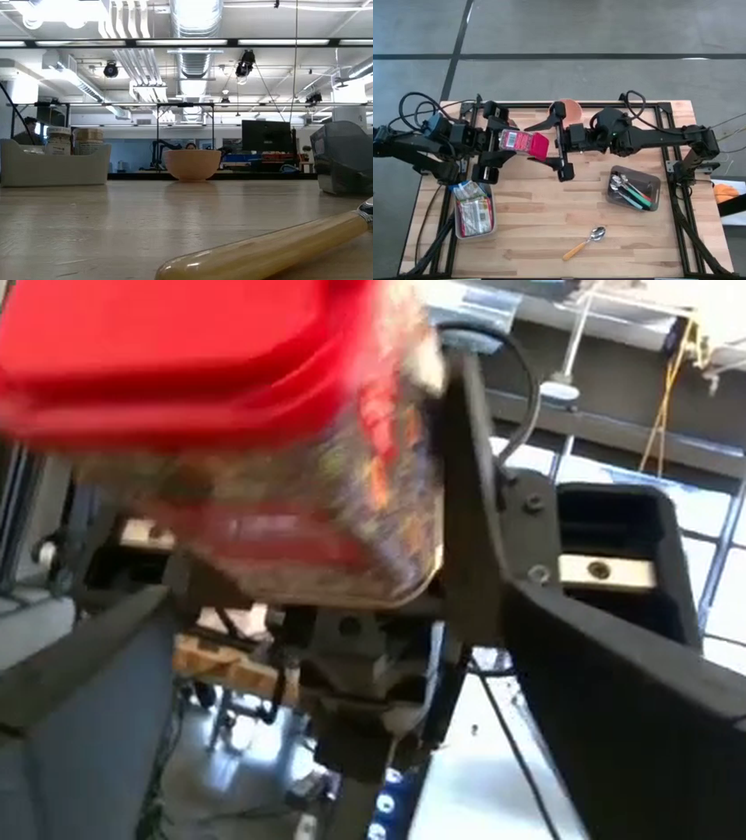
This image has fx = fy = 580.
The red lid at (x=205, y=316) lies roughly 2.7 in from the fingertips.
